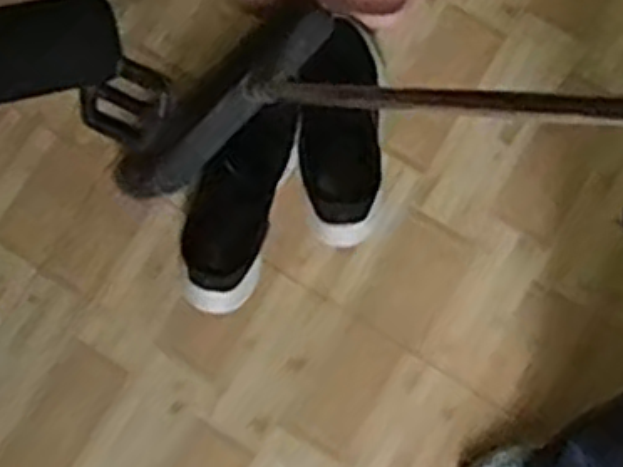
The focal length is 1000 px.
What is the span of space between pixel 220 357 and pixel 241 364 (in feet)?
0.088

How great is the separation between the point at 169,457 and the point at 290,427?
0.468 ft

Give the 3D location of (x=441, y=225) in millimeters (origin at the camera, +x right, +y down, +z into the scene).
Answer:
(157, -12, 1207)

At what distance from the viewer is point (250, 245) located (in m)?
1.164

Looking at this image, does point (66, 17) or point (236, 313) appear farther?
point (236, 313)

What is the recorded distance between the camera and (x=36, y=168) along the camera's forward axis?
1198mm

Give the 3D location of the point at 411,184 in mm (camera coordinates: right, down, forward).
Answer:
(121, -61, 1208)

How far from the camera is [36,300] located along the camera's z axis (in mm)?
1211

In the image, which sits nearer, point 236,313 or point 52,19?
point 52,19

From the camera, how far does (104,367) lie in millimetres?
1209

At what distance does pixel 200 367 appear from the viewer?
119.8 cm

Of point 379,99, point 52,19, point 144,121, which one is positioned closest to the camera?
point 52,19

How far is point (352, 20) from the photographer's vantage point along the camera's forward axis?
1.220 meters

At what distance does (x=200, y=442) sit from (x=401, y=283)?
0.970 feet

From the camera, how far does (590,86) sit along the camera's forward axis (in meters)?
1.247

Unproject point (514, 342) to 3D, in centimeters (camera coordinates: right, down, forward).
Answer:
(24.0, 12.5, 119.2)

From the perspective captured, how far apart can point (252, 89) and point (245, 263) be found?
0.662 ft

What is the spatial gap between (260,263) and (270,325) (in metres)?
0.073

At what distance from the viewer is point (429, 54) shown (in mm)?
1229

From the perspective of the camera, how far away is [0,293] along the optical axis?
1206 millimetres

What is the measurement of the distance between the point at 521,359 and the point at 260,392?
0.308m

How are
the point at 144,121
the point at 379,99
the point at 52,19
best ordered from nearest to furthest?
1. the point at 52,19
2. the point at 379,99
3. the point at 144,121
